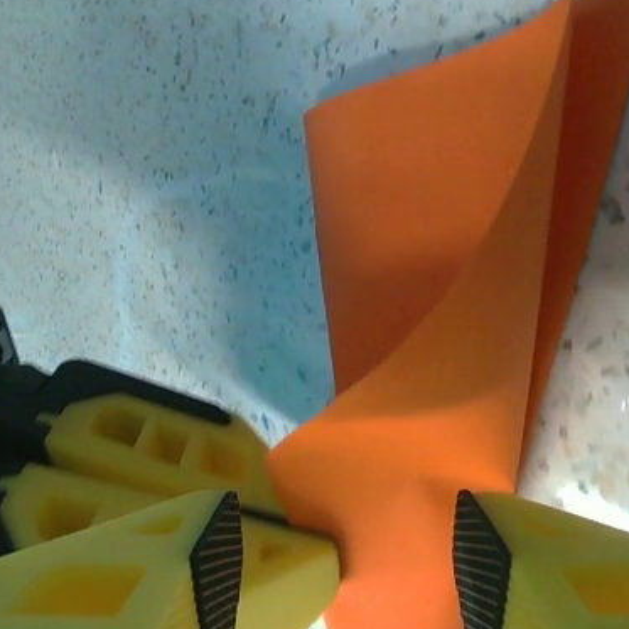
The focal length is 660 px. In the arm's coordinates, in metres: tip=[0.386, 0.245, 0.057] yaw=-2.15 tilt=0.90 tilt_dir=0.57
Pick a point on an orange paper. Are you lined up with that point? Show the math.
Orange paper: at (461, 169)
Going straight down, the gripper lands at: (515, 448)
Offset right in the picture ~ -0.018 m
Offset up in the picture ~ 0.051 m
Picture right, in the arm's axes = (cos(yaw), sin(yaw)) = (cos(-2.15), sin(-2.15)) = (-0.547, -0.837)
Picture up, in the arm's axes = (-sin(yaw), cos(yaw)) = (0.837, -0.547)
Move = offset right * picture right + offset up * picture up = -0.018 * (-0.547, -0.837) + 0.051 * (0.837, -0.547) = (0.053, -0.013) m
New position = tip + move = (0.386, 0.245) + (0.053, -0.013) = (0.439, 0.232) m
Distance to move = sqrt(0.053**2 + (-0.013)**2) = 0.055 m
Lined up (within 0.02 m)? 0.055 >= 0.02, so no
